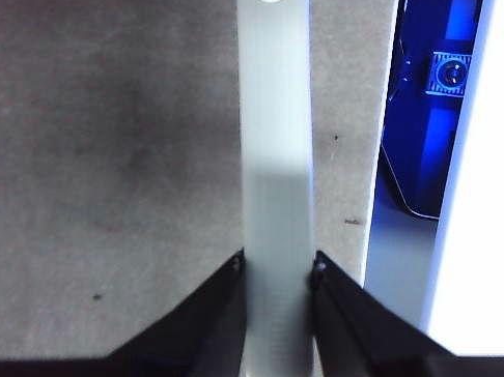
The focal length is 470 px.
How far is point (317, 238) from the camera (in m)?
0.26
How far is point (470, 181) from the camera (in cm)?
24.7
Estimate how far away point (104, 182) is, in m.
0.27
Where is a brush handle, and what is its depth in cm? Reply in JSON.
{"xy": [276, 140], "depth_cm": 11.4}
